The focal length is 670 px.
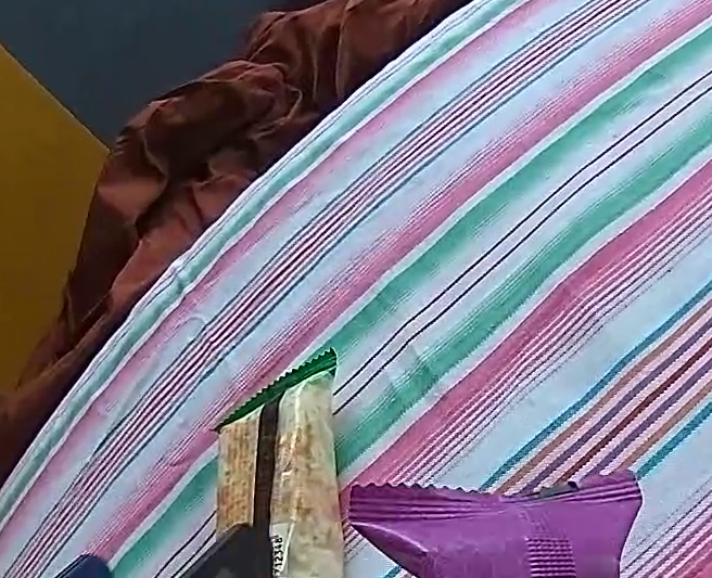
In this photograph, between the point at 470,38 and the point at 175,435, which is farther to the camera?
the point at 470,38

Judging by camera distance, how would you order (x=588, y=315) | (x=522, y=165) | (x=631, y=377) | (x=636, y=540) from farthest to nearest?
1. (x=522, y=165)
2. (x=588, y=315)
3. (x=631, y=377)
4. (x=636, y=540)

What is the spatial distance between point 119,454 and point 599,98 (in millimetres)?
285

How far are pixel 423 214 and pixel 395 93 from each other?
11.1 cm

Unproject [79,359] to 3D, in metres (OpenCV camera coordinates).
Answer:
(-0.187, 0.038, 0.420)

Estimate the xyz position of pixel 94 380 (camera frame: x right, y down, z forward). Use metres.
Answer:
(-0.163, 0.048, 0.389)

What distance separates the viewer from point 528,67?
1.008ft

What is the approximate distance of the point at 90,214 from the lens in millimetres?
541

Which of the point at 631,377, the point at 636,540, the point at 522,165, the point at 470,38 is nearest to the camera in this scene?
the point at 636,540

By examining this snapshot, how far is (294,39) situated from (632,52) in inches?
14.41

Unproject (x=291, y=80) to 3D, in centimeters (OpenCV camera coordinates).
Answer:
(-6.2, -18.2, 56.5)

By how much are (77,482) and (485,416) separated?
24.9 cm

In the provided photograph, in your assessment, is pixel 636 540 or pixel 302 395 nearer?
pixel 636 540

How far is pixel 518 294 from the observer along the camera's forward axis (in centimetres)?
22.7

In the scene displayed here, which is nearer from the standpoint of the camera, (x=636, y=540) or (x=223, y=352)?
(x=636, y=540)

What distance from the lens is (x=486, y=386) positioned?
0.697 feet

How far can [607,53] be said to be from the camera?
11.05 inches

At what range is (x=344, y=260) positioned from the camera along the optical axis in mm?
297

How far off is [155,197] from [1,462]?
0.229 meters

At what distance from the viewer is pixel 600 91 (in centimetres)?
26.6

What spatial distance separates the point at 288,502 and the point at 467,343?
0.081 meters

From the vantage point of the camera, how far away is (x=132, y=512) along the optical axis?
29.4 cm

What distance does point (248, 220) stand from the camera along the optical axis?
0.371m
